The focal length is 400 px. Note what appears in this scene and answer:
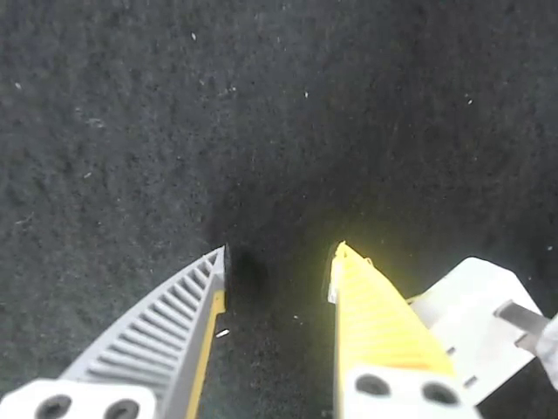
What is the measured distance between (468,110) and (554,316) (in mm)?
75

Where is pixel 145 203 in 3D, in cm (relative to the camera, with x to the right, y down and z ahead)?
(-3.7, 0.0, 11.9)

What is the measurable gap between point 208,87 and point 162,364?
75 mm

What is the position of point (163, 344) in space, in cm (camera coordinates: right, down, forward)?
(-2.3, 3.1, 8.7)

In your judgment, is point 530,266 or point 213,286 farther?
point 530,266

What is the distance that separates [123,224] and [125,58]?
48mm

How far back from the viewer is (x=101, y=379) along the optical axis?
3.03 inches

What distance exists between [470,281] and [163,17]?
11.9 centimetres

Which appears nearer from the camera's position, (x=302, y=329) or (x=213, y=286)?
(x=213, y=286)

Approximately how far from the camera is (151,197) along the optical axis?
119mm

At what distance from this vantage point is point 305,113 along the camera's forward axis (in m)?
0.119

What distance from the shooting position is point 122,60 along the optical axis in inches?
4.47

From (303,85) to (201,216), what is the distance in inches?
1.96

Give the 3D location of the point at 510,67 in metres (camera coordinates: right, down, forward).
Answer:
(0.075, -0.042, 0.123)

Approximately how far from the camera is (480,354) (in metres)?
0.116

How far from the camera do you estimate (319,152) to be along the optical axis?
4.77 inches

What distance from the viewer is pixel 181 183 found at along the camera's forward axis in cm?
11.9

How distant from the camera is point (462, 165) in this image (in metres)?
0.125

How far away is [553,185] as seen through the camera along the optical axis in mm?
128

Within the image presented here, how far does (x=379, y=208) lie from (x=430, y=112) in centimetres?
3.3
